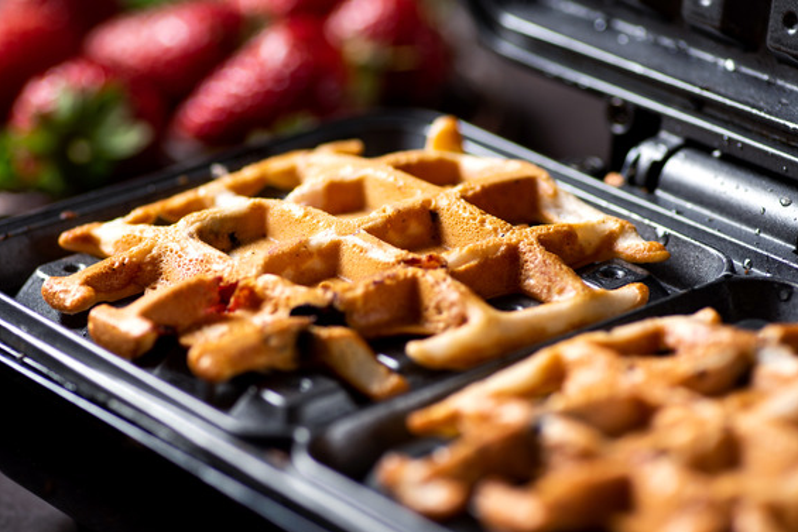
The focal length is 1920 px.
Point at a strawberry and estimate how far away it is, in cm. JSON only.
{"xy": [71, 130], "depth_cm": 49.8}
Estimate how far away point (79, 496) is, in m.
0.340
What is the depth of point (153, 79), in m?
0.535
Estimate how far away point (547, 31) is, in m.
0.408
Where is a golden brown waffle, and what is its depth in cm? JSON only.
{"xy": [352, 263], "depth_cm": 34.8}
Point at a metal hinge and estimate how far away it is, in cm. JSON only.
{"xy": [781, 213], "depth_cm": 35.6}
